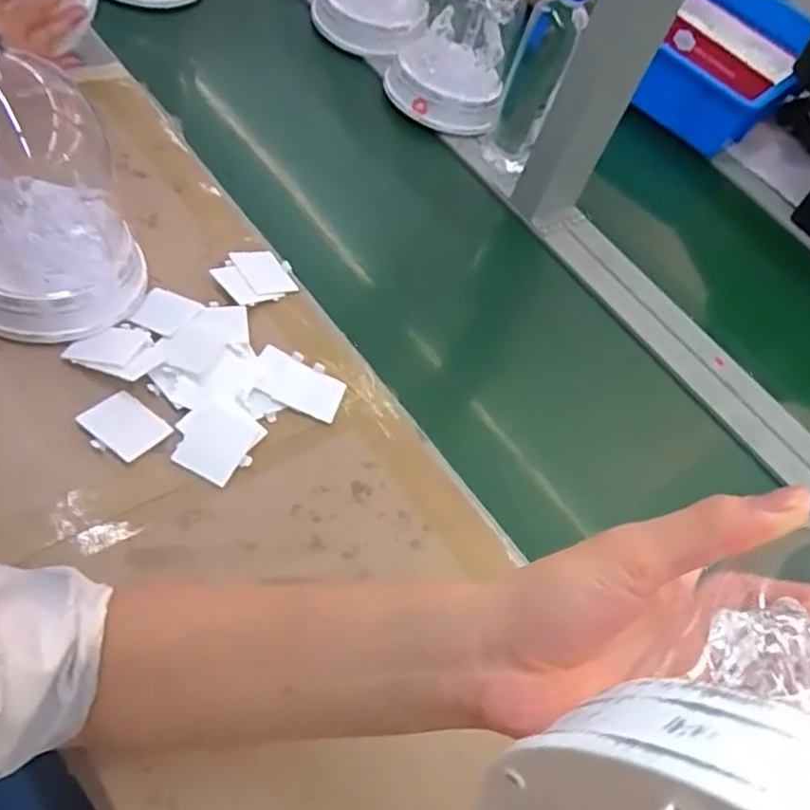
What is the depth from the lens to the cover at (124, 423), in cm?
52.3
